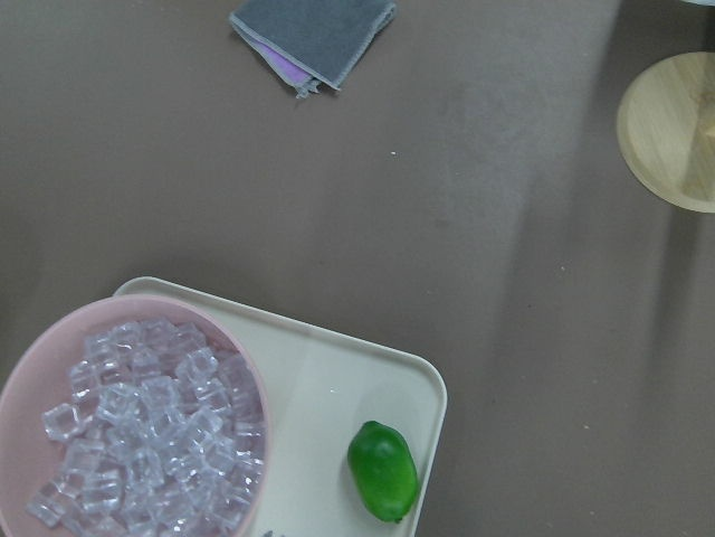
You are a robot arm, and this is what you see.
Tell me if the point at (506, 194) is beyond 100 cm from the camera. Yes or no?
Answer: No
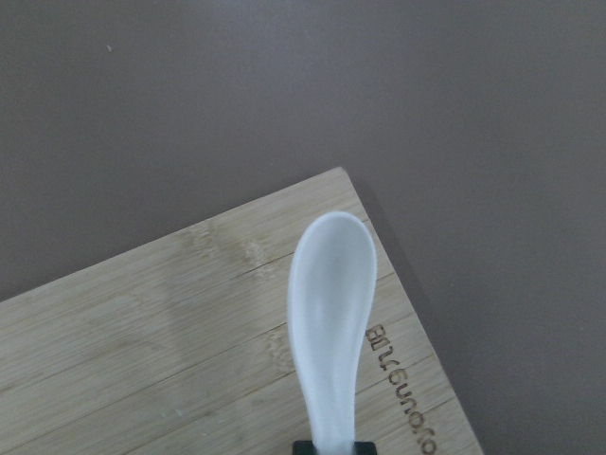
Tell me if the point at (395, 45) is beyond 40 cm from the camera. Yes or no?
Answer: No
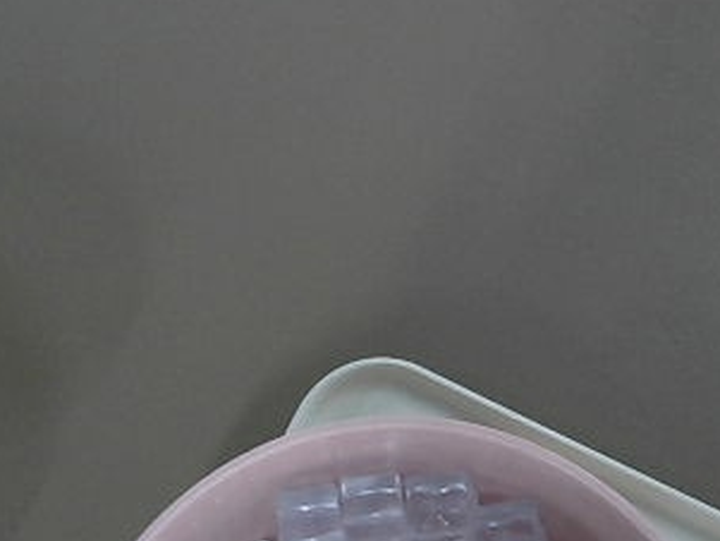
Tell me if the point at (185, 432) is beyond 80 cm from the camera. Yes or no?
Answer: No
